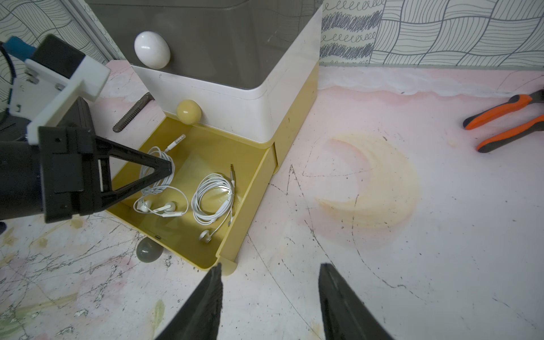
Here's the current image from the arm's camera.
Suppose the image is mirrored so that its left and right trade places. Is the white knob at (152, 48) then on the right or left side?

right

If this image is rotated 90 degrees counterclockwise, would the yellowish knob at (189, 111) end up above or below the gripper?

below

